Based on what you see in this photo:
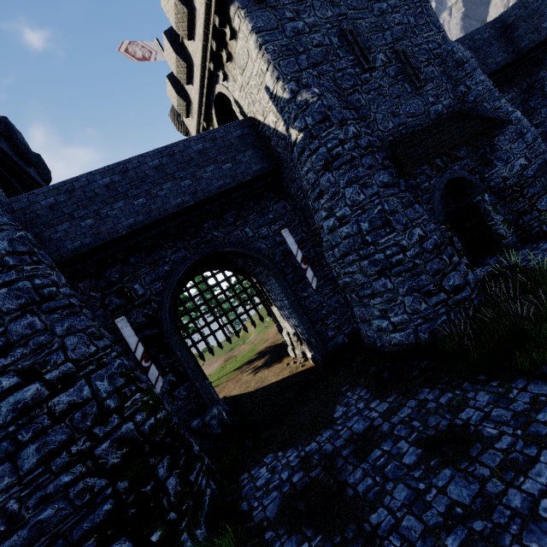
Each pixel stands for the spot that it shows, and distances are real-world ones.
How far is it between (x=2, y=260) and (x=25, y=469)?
4579 mm

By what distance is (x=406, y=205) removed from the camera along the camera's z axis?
30.6 feet

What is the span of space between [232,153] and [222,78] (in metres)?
3.72

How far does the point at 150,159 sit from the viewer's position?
10539 millimetres

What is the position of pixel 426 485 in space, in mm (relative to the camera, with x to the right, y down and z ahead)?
(2754, 3798, 4910)

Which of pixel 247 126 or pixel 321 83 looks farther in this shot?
pixel 247 126

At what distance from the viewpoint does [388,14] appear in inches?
464

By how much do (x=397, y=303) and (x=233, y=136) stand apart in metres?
9.43

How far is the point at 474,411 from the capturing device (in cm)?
575

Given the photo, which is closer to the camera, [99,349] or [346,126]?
[99,349]

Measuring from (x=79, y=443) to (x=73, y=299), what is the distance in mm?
3549

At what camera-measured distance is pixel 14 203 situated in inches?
353

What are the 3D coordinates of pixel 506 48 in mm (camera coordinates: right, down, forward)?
(13153, -12718, 15445)

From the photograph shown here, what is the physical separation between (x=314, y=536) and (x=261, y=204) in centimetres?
1063

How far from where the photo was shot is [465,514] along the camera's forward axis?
166 inches

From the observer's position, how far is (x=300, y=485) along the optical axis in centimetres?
632

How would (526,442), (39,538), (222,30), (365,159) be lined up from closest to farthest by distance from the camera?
(526,442) → (39,538) → (365,159) → (222,30)

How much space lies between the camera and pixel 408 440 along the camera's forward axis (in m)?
5.97

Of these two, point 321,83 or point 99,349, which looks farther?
point 321,83

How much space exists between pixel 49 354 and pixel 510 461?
9.30 metres

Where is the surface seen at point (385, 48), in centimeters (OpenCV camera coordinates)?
(465, -940, 1141)

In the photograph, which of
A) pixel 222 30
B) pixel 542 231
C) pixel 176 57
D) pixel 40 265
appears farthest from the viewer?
pixel 176 57

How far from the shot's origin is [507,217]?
12.0m
